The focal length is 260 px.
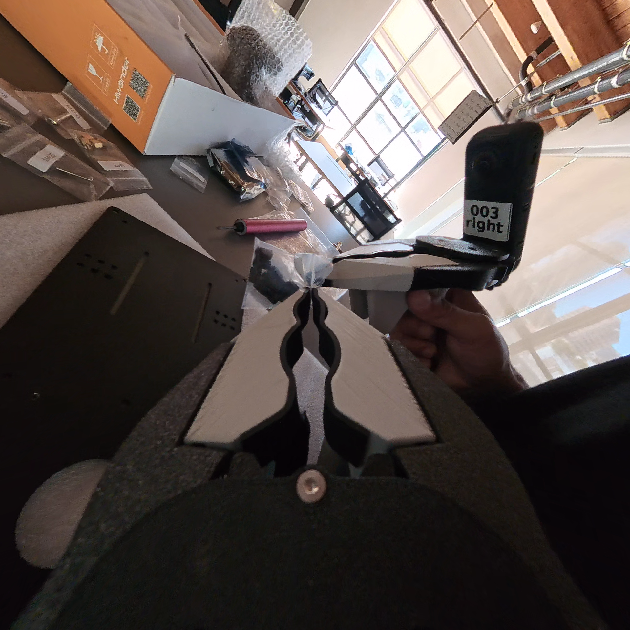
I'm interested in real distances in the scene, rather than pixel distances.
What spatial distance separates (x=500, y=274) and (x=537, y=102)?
563.1 cm

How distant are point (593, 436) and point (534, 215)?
3.939 metres

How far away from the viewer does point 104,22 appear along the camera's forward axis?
0.229 meters

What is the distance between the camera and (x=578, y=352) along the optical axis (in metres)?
1.769

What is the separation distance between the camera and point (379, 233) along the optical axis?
221.1 centimetres

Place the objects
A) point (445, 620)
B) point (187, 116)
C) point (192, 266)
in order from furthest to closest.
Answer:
point (187, 116) → point (192, 266) → point (445, 620)

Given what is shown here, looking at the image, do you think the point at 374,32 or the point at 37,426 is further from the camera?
the point at 374,32

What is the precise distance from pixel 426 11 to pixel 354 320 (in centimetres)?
675.9

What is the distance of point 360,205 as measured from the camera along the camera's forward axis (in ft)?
7.139

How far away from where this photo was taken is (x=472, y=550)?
44 millimetres

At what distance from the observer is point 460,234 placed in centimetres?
417.7

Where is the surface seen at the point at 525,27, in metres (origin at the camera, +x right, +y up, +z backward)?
(2.819, 3.847, -3.540)

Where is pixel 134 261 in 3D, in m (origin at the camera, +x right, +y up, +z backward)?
(-0.142, 0.042, -0.208)

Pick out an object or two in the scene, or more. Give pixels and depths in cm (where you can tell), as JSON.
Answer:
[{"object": "small clear plastic bag", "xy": [272, 272]}, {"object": "pink screwdriver", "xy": [269, 226], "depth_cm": 36.5}, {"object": "orange box", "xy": [102, 68], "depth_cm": 24.7}]

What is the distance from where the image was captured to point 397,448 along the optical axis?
6.3 cm

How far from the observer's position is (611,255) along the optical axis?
201.7 cm

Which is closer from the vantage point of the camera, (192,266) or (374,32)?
(192,266)

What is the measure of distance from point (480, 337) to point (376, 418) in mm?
183
